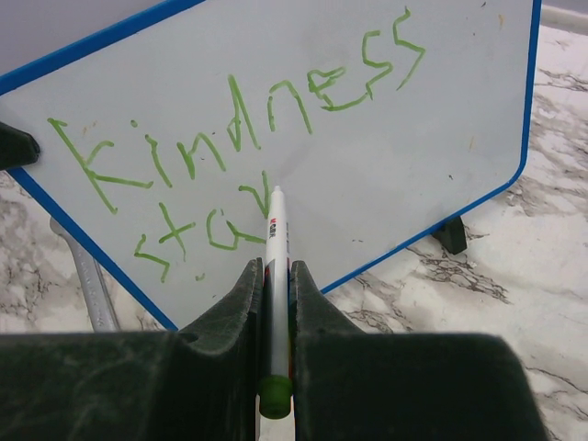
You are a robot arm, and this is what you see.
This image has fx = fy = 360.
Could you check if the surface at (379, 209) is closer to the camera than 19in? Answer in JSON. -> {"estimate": true}
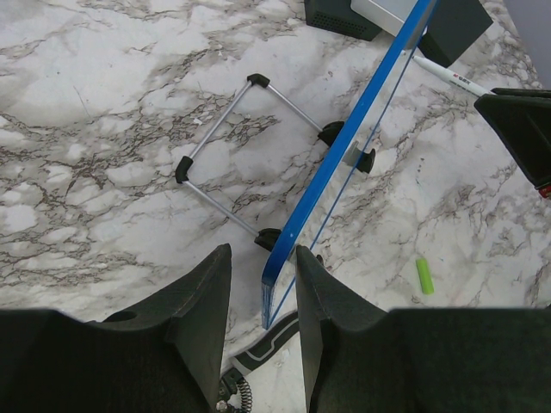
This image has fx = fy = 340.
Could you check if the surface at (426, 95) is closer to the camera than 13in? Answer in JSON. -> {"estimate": false}
